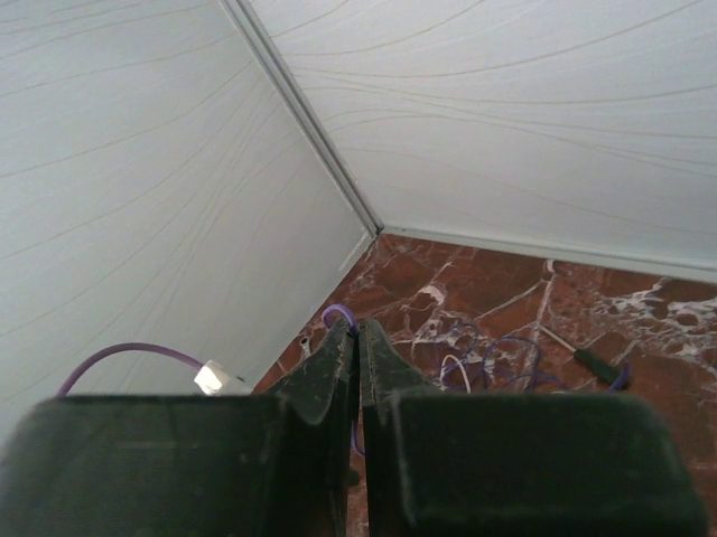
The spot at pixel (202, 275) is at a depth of 0.81 metres.
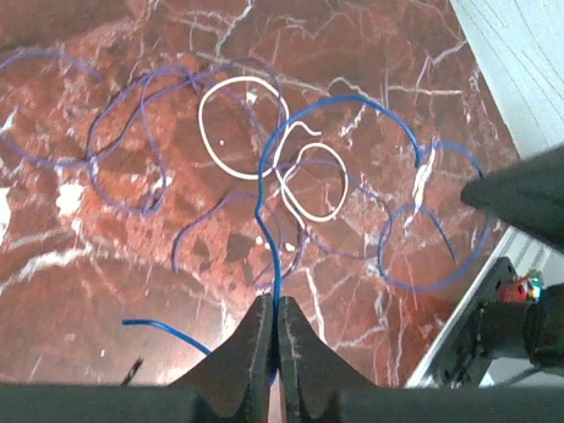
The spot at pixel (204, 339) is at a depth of 0.35 metres.
